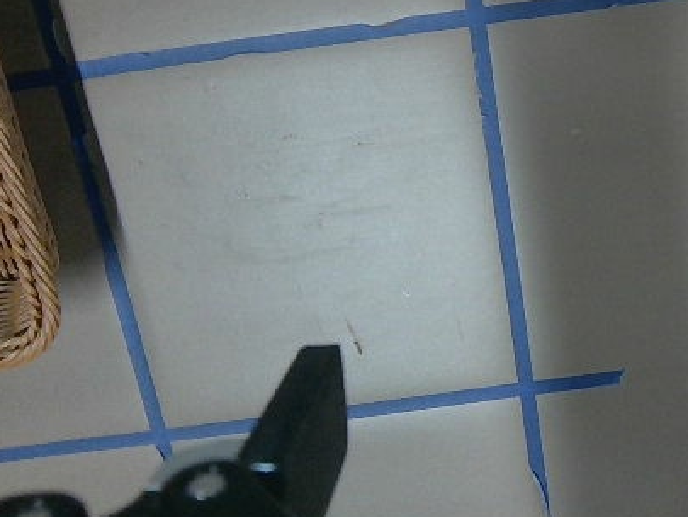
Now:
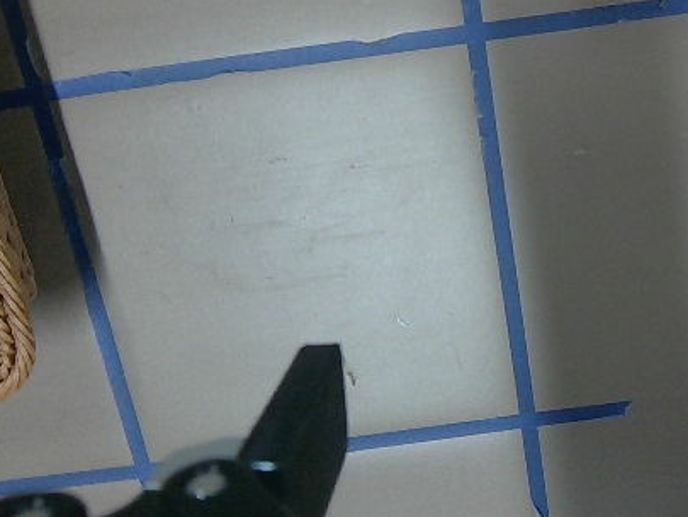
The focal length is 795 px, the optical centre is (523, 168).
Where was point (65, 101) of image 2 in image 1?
[88, 80]
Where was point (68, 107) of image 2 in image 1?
[92, 87]
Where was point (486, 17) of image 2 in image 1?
[487, 2]
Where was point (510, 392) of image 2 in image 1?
[509, 361]
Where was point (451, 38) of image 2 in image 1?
[453, 21]
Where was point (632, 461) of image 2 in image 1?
[626, 429]
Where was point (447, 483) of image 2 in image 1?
[449, 449]
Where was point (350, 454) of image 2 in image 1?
[357, 422]
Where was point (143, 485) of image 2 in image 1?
[159, 450]
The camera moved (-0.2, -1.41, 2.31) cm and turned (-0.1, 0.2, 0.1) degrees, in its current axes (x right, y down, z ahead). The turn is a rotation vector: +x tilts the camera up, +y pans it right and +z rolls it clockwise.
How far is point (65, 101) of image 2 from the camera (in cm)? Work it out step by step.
In image 1: (88, 80)
Lens distortion: small
Corrected for the turn = (88, 80) rotated by (0.1, -0.2, -0.1) degrees = (84, 79)
Disparity in y = 79 − 101 = -22 px
Pixels from centre = 79 − 168 = -89 px
Depth = (focal length × move down − pixels from centre × move ahead) / disparity = (795 × (-1.41) − (-89) × 2.31) / (-22) = (-1120.95 − (-205.59)) / (-22) = -915.36 / (-22) = 41.6 cm
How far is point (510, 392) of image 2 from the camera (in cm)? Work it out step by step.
In image 1: (509, 361)
Lens distortion: small
Corrected for the turn = (509, 361) rotated by (0.1, -0.2, -0.1) degrees = (507, 360)
Disparity in y = 360 − 392 = -32 px
Pixels from centre = 360 − 168 = 192 px
Depth = (focal length × move down − pixels from centre × move ahead) / disparity = (795 × (-1.41) − 192 × 2.31) / (-32) = (-1120.95 − 443.52) / (-32) = -1564.47 / (-32) = 48.9 cm
